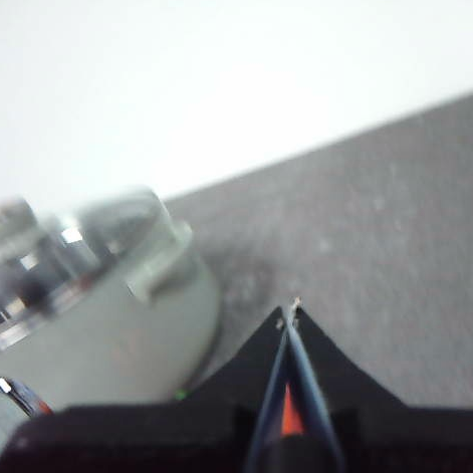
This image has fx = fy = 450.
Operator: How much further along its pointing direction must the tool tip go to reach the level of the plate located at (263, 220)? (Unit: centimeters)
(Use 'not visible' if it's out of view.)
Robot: not visible
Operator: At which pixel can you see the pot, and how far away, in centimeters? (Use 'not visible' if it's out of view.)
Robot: (110, 323), 33.2 cm
